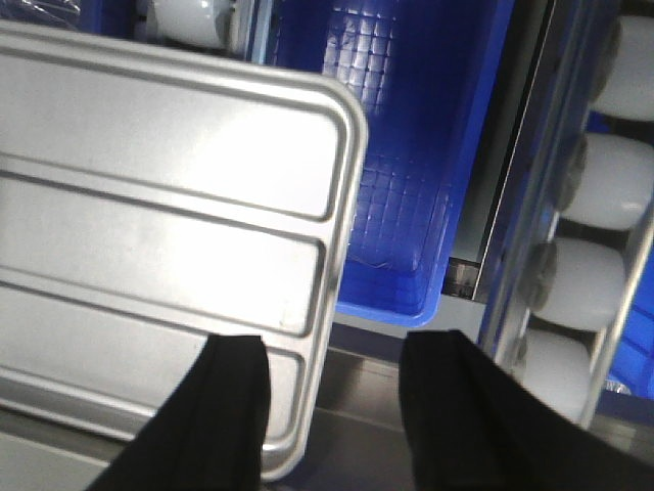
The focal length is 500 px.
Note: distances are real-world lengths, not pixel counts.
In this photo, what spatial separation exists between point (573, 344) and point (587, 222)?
0.047m

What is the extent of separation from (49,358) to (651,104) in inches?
8.80

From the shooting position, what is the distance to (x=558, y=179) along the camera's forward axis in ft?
0.577

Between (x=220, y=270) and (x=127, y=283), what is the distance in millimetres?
33

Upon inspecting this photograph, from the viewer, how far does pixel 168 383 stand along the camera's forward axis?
17.6 centimetres

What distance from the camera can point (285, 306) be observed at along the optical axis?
0.164 metres

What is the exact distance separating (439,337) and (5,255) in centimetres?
15.4

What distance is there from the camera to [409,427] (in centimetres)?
9.5

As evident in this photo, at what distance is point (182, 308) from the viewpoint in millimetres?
171

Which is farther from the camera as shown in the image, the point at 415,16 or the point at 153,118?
the point at 415,16

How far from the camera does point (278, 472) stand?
16.8 centimetres

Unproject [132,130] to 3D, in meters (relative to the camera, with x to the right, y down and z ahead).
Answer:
(-0.061, -0.031, 0.161)

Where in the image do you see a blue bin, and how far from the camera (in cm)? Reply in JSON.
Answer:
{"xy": [409, 153], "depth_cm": 64.7}

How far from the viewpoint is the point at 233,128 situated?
0.156m

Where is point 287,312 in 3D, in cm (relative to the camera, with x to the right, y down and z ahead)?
(-1.3, 2.8, 16.5)

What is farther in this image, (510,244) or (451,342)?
(510,244)

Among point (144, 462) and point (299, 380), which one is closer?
point (144, 462)

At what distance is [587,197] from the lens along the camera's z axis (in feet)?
0.564
